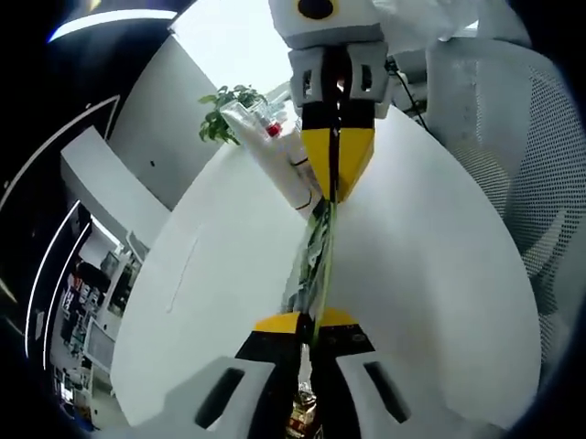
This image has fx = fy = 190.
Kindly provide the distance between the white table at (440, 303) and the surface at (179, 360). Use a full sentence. The vector from the white table at (440, 303) to the surface at (179, 360) has a length of 382 millimeters.
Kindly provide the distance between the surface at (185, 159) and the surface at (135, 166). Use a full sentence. The vector from the surface at (185, 159) to the surface at (135, 166) has a length of 901 millimeters.
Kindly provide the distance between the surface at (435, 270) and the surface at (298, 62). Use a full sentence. The vector from the surface at (435, 270) to the surface at (298, 62) has a length of 215 millimeters.
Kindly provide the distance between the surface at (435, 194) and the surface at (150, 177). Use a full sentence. The vector from the surface at (435, 194) to the surface at (150, 177) has a length of 3271 millimeters.
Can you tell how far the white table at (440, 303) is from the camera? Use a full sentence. The camera is separated from the white table at (440, 303) by 118 millimeters.
